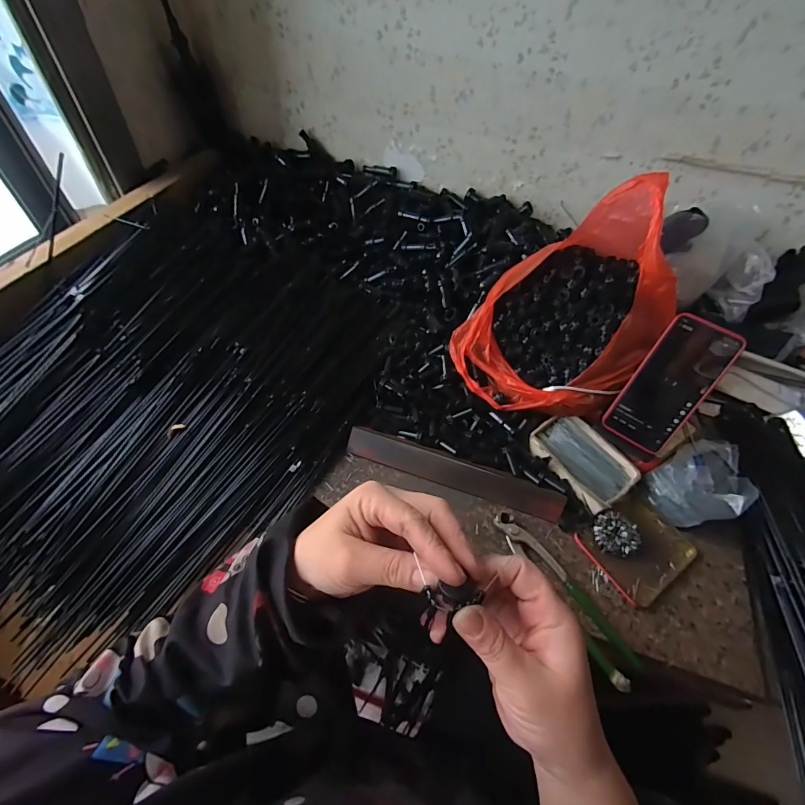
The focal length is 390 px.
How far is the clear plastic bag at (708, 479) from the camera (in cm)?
50.3
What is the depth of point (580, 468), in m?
0.509
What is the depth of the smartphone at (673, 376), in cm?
47.8
